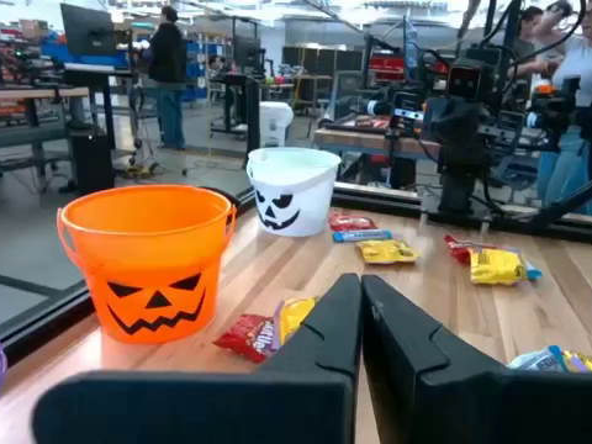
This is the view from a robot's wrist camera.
Operator: is the spot at (x=17, y=361) closer than 20 cm to the camera
(yes/no)
Robot: No
Operator: how far away is the spot at (x=222, y=347) from the camera in this shot
Robot: Approx. 36.6 cm
Operator: Can you measure the spot at (x=17, y=361) to the spot at (x=46, y=82)?
Robot: Approx. 404.2 cm
